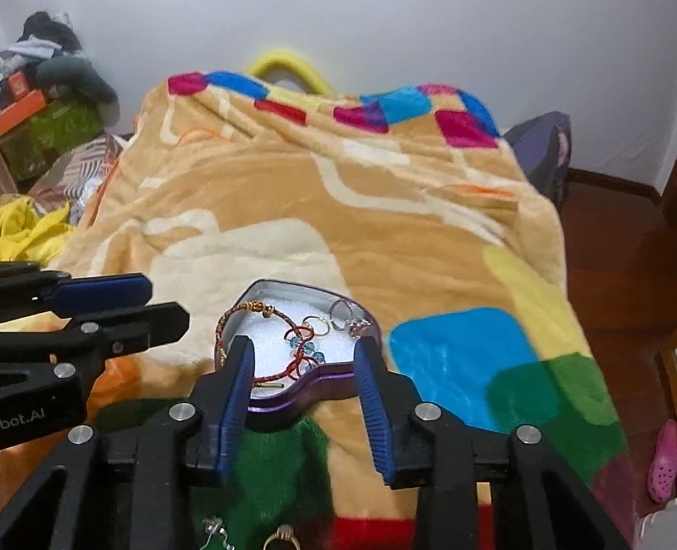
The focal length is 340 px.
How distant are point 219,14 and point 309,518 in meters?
1.564

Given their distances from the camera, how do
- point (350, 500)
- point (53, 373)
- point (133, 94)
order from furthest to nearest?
point (133, 94) → point (350, 500) → point (53, 373)

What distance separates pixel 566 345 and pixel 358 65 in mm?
1325

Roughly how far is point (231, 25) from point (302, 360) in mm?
1448

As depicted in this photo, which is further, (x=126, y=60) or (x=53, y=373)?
(x=126, y=60)

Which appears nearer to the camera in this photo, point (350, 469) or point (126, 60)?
point (350, 469)

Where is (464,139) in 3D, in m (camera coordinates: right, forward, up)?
(0.240, 0.574, 0.247)

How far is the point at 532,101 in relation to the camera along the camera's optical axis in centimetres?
118.1

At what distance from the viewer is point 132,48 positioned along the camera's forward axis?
112.9cm

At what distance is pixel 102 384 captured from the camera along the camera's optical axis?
7.75 inches

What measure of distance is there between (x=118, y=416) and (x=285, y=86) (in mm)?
1410

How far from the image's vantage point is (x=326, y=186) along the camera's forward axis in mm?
339

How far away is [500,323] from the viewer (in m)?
0.238

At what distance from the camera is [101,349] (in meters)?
0.095

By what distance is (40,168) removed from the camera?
1.115 m

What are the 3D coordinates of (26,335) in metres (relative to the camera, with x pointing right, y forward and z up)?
(-0.101, 0.077, -0.022)

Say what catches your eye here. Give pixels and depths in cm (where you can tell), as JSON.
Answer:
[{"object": "blanket", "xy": [366, 206], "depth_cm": 32.9}, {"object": "tin", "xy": [289, 398], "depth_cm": 17.4}, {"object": "bracelet", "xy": [280, 340]}]

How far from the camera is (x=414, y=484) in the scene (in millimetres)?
69
